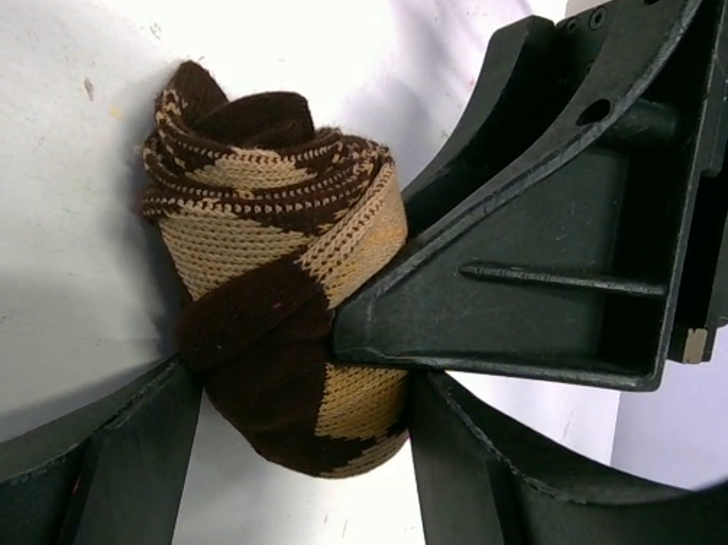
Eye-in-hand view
How far does the camera sit from the spot at (274, 500)? Tell me briefly.
Answer: Looks like 0.18 metres.
From this vantage point, how far off is the spot at (401, 54)? Tell me briefly.
Answer: 0.23 metres from the camera.
How far into the scene is the spot at (73, 367), counting from the camera? Answer in a sentence.
Answer: It's about 0.12 metres away.
Depth-wise, how much farther is the spot at (19, 9) than the spot at (44, 434)? Tell me briefly.
Answer: Around 0.02 metres deeper.
Taking the spot at (718, 10) as the closer one, how much farther is the spot at (335, 493)? Tell me briefly.
Answer: 0.08 metres behind.
What's the length of the vector from the spot at (73, 367) to the spot at (335, 493)? Answer in a sentence.
Answer: I get 0.12 metres.
